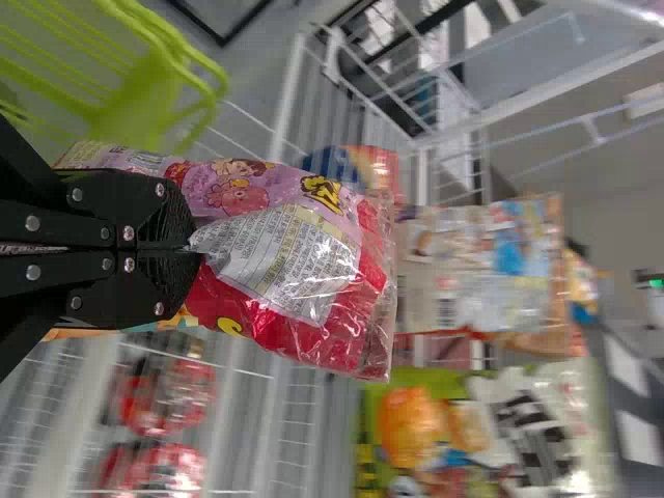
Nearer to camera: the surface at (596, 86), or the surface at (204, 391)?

It's the surface at (204, 391).

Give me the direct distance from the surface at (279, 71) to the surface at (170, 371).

approx 162.9 cm

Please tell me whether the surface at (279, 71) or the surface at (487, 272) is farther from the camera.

It's the surface at (279, 71).

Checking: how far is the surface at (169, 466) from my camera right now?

That's 55.6 cm.

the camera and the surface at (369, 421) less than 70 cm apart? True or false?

true

